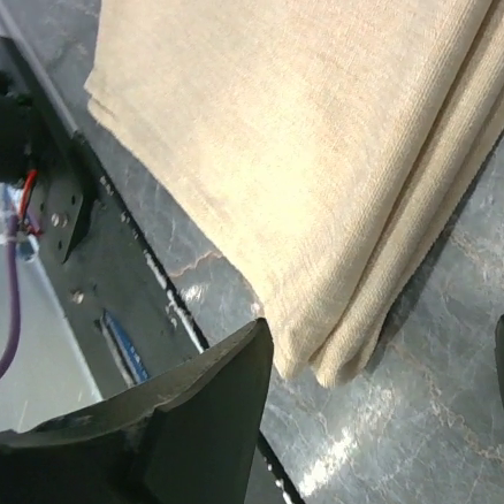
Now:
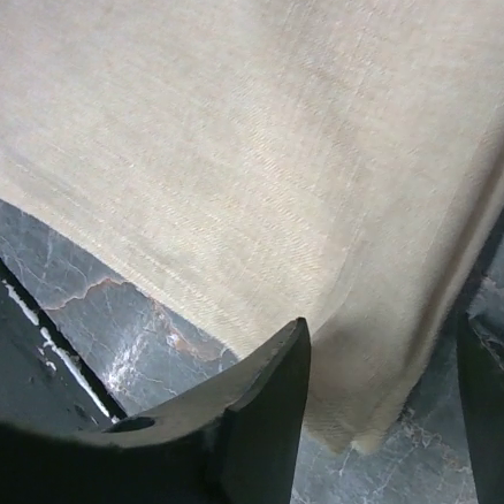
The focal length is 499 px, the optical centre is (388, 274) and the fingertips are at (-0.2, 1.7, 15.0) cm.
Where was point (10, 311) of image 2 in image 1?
[149, 276]
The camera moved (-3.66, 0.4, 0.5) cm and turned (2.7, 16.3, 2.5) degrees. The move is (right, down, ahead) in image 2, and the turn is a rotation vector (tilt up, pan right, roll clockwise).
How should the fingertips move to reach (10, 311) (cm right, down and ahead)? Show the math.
In image 1: (149, 276)
Lens distortion: small
Corrected for the turn = (149, 276) rotated by (-2.7, -16.3, -2.5) degrees = (-59, 319)
Parallax in x = -59 − 10 = -69 px
Pixels from centre = -59 − 388 = -447 px
Depth = (focal length × move right − pixels from centre × move ahead) ÷ parallax = (499 × (-3.66) − (-447) × 0.5) ÷ (-69) = (-1826.34 − (-223.5)) ÷ (-69) = -1602.84 ÷ (-69) = 23.2 cm
Right of the camera ≈ -17.8 cm
Down from the camera ≈ 1.7 cm
Offset = (right, down, depth) − fingertips = (-17.8, 1.7, 23.2) − (-0.2, 1.7, 15.0) = (-17.6, 0.0, 8.2) cm
Between the fingers? no
